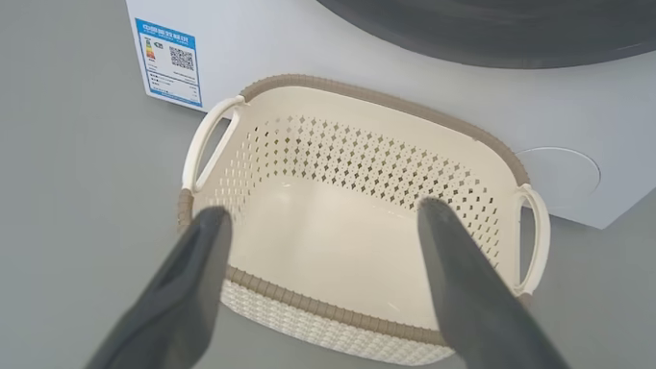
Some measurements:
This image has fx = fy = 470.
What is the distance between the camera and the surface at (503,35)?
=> It's roughly 32.4 centimeters from the lens.
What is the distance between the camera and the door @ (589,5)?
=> It's roughly 29.8 centimeters from the lens.
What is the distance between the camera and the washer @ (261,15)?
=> It's roughly 41.1 centimeters from the lens.
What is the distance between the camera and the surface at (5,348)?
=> It's roughly 40.1 centimeters from the lens.
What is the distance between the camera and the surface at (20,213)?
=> It's roughly 46.7 centimeters from the lens.
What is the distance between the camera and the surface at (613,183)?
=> It's roughly 46.9 centimeters from the lens.
